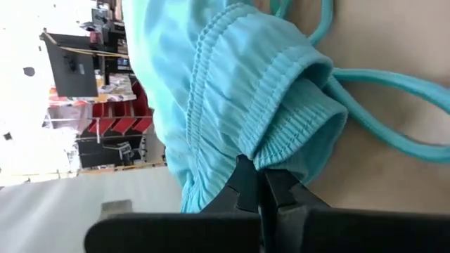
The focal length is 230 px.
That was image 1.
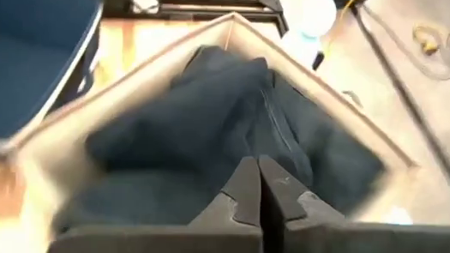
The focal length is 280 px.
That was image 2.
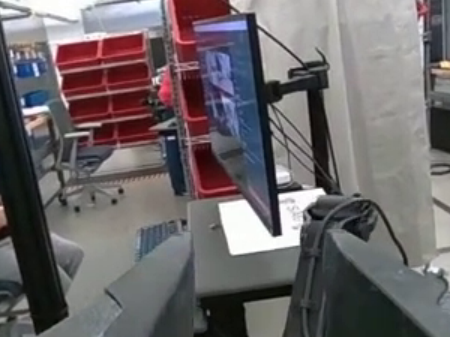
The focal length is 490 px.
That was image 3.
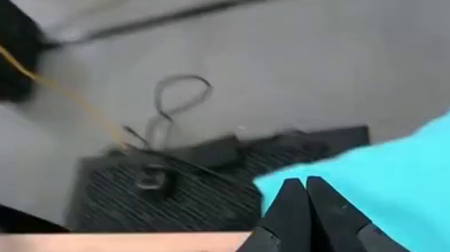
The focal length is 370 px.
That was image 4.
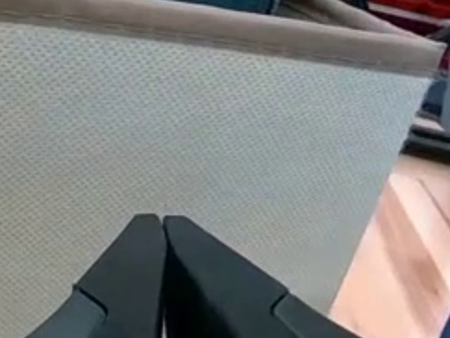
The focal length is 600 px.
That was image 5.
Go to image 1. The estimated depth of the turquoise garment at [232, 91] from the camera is 10.0cm.
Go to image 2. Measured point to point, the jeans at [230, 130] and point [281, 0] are 49.1cm apart.
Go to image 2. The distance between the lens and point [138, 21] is 59.3cm.
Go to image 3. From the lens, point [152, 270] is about 8.2cm away.
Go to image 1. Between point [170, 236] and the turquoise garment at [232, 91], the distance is 7.4cm.
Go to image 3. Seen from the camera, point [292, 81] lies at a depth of 131.1cm.
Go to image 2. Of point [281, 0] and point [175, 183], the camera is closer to point [175, 183].
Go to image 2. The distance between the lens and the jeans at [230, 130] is 32.7cm.
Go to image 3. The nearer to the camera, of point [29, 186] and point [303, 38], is point [29, 186].
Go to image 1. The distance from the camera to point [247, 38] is 9.7cm.
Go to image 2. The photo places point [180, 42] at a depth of 32.8cm.
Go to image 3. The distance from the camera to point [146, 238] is 151.1cm.
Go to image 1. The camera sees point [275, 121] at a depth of 9.4cm.
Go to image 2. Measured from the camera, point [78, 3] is 43.5cm away.
